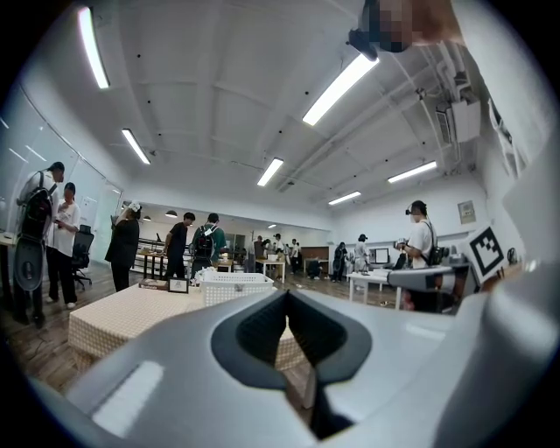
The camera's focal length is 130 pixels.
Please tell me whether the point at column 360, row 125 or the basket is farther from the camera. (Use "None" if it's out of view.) the point at column 360, row 125
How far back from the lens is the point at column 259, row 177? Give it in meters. 4.25 meters
